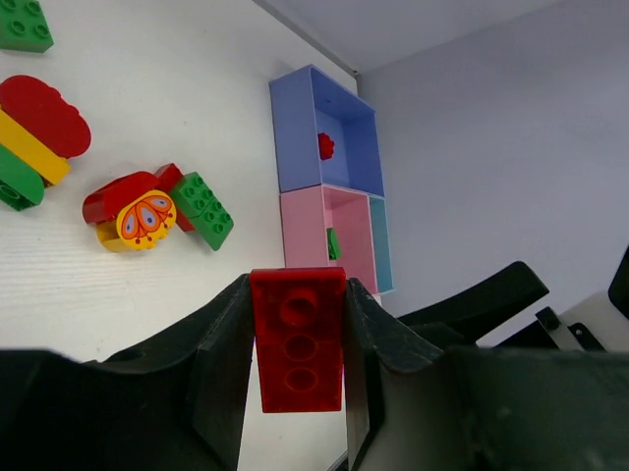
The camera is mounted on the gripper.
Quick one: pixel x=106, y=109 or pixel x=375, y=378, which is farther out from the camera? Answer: pixel x=106, y=109
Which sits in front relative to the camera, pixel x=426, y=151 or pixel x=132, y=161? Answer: pixel x=132, y=161
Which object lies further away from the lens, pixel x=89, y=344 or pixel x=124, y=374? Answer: pixel x=89, y=344
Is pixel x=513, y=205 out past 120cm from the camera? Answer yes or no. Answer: no
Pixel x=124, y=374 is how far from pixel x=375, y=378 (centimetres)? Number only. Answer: 3.8
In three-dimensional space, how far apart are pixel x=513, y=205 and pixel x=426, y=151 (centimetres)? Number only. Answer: 20.4
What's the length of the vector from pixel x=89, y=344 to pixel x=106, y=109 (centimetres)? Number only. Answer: 20.4
